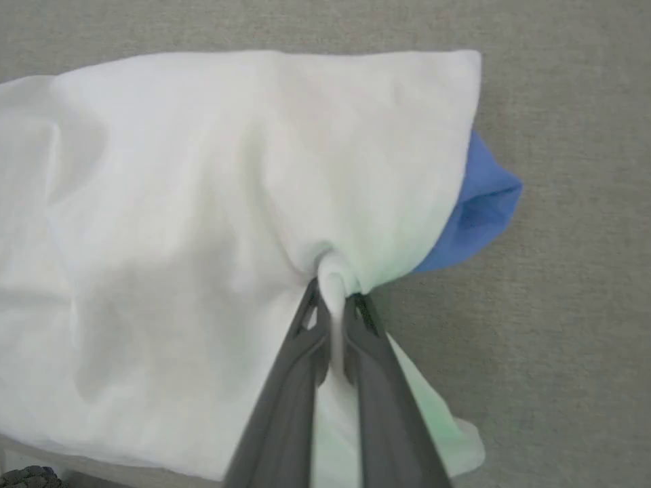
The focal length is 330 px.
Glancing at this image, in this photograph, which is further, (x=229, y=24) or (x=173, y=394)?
(x=229, y=24)

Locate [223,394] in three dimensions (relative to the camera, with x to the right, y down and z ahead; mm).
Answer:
(-40, 60, 134)

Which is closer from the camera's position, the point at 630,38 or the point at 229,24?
the point at 630,38

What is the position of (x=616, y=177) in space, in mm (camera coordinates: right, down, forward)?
(123, -28, 133)

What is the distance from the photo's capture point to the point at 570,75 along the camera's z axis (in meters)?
0.144

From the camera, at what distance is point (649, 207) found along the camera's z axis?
12.8cm

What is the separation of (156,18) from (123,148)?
10.7cm

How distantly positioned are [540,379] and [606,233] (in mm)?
66

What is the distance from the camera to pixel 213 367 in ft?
0.443

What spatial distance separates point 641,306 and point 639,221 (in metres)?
0.035

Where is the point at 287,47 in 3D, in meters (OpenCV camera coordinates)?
(-0.020, -0.104, 0.175)

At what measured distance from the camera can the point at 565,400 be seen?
0.126 metres

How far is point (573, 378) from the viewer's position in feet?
0.414

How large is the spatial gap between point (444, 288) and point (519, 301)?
3.0cm

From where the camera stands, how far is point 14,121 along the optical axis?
0.177m

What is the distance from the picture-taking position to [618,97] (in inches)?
5.43

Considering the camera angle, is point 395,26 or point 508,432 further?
point 395,26

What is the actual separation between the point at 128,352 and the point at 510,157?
0.188 meters

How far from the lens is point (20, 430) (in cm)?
16.4

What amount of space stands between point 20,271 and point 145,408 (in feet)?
0.314

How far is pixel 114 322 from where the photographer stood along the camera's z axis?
0.142m
